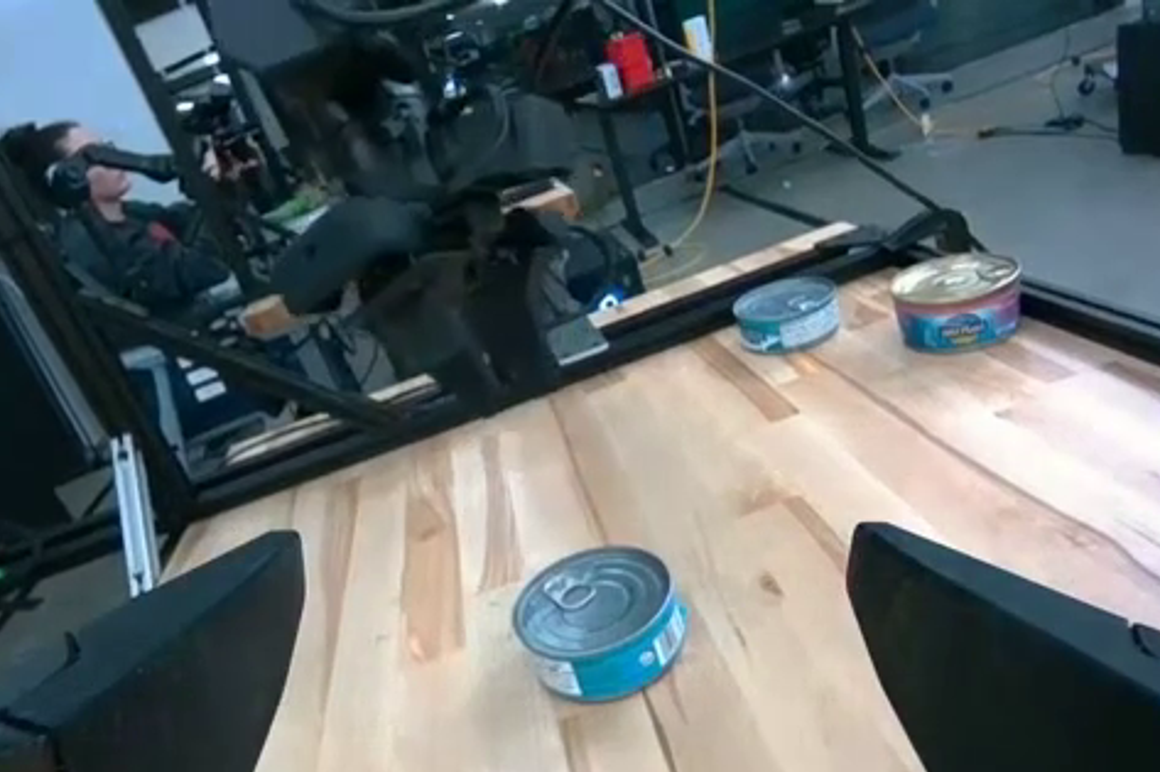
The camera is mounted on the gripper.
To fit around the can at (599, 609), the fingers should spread 7.8 centimeters.
